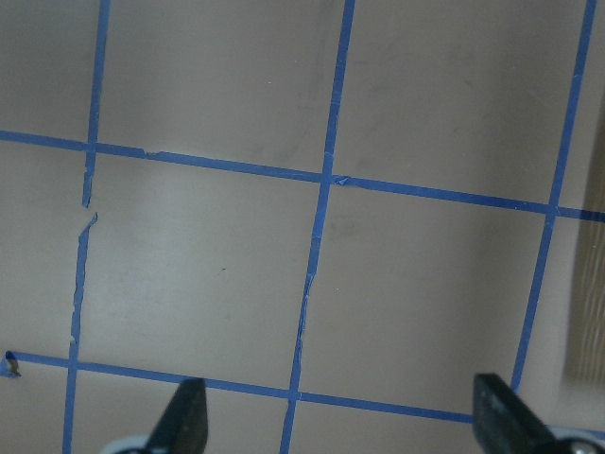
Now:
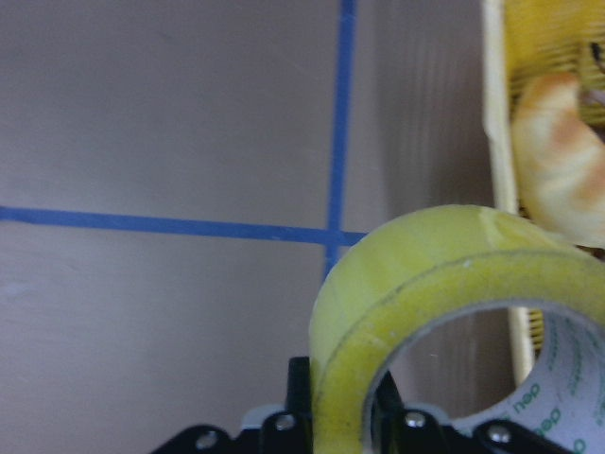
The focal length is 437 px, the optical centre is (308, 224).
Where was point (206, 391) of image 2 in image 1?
[467, 315]
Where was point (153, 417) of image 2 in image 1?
[430, 331]
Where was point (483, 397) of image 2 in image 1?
out of view
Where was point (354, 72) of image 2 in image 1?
[585, 114]
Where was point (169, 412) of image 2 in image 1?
[441, 329]
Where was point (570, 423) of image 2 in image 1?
out of view
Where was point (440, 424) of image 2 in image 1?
on the gripper
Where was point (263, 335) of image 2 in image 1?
[509, 279]
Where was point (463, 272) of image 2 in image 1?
out of view
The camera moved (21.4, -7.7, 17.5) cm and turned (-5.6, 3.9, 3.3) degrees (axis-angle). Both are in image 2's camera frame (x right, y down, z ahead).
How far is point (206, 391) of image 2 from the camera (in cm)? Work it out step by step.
Match in image 1: (467, 315)
Lens distortion: small
With the camera's turn undone = (467, 315) rotated by (5.6, -3.9, -3.3) degrees = (436, 262)
Shift in x = 436 - 206 = 230 px
Pixels from centre = 436 - 308 = 128 px
Depth = (focal length * move right - pixels from centre * move ahead) / shift = (437 * 21.4 - 128 * 17.5) / 230 = (9351.8 - 2240) / 230 = 7111.8 / 230 = 30.9 cm
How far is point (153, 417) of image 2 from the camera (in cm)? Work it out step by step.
Match in image 1: (430, 331)
Lens distortion: small
With the camera's turn undone = (430, 331) rotated by (5.6, -3.9, -3.3) degrees = (401, 279)
Shift in x = 401 - 153 = 248 px
Pixels from centre = 401 - 308 = 93 px
Depth = (focal length * move right - pixels from centre * move ahead) / shift = (437 * 21.4 - 93 * 17.5) / 248 = (9351.8 - 1627.5) / 248 = 7724.3 / 248 = 31.1 cm
